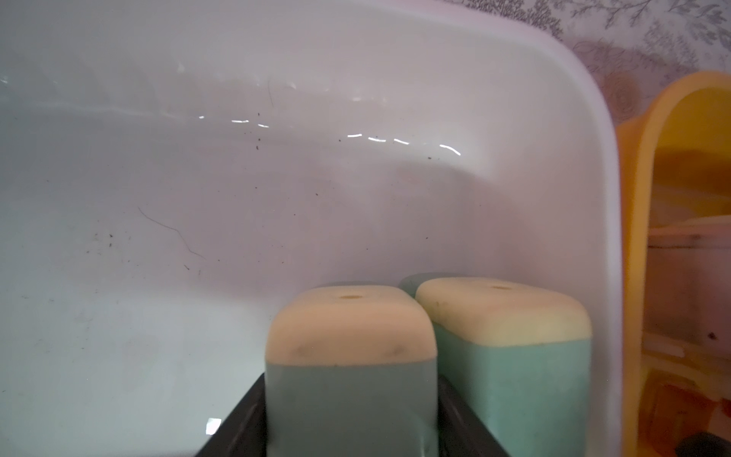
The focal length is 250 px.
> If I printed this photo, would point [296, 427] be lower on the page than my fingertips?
yes
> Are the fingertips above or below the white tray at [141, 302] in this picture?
below
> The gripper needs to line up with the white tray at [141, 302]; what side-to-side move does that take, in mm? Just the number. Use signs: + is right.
-114
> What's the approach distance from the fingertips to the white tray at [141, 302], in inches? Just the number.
1.7
